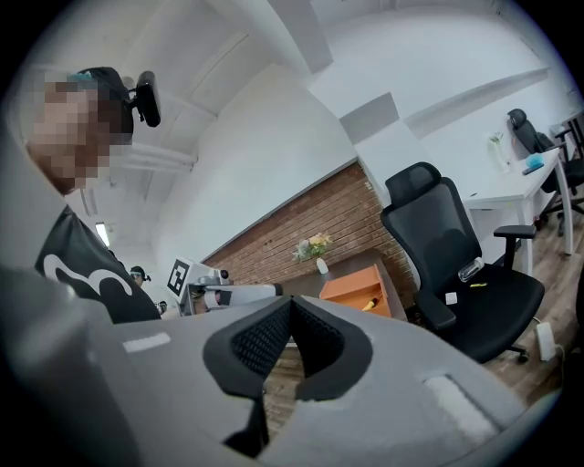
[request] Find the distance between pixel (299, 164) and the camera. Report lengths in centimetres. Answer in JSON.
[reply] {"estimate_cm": 103}
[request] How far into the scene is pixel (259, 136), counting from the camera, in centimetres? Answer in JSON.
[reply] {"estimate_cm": 115}
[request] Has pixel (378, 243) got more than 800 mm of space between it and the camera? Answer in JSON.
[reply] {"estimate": true}
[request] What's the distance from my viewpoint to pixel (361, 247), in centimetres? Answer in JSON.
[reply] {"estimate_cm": 102}
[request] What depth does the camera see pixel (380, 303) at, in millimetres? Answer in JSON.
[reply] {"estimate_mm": 373}
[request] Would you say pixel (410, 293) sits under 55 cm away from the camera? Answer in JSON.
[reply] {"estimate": false}
